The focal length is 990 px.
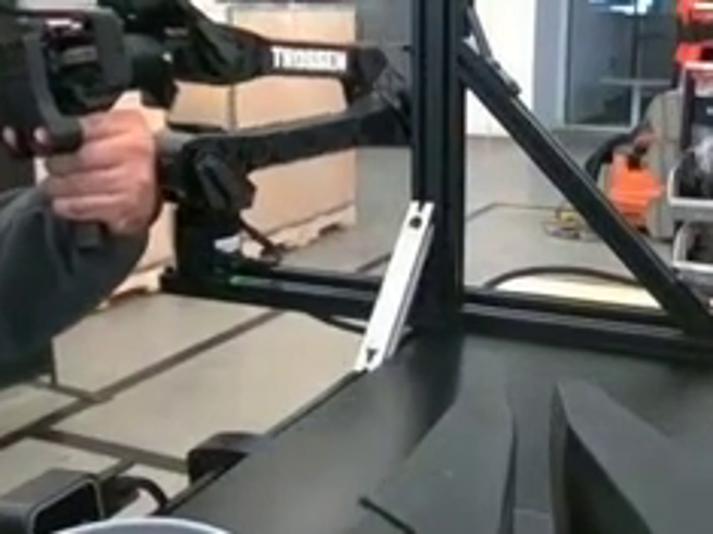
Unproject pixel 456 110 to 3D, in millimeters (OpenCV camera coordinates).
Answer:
(81, -125, 785)

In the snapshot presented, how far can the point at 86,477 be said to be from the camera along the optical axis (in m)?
0.47

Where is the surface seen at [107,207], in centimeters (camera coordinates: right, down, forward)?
(-18.8, -4.5, 76.7)

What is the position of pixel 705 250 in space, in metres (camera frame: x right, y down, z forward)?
(0.857, -0.041, 2.355)

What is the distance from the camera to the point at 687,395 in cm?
65.8

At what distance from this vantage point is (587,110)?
5103 millimetres

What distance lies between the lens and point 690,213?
2.37m

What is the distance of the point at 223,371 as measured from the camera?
318.1 cm

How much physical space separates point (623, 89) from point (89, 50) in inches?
182.43

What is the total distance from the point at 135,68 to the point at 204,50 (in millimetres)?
83

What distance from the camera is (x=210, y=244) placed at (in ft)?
3.05

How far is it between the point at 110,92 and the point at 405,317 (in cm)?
27.7

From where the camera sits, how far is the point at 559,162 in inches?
29.54

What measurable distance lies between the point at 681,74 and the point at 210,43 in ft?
6.28

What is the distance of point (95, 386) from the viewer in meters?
3.10

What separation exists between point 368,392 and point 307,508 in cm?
16.2

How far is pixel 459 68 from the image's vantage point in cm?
77.4

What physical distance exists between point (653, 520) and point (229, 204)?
0.85 meters
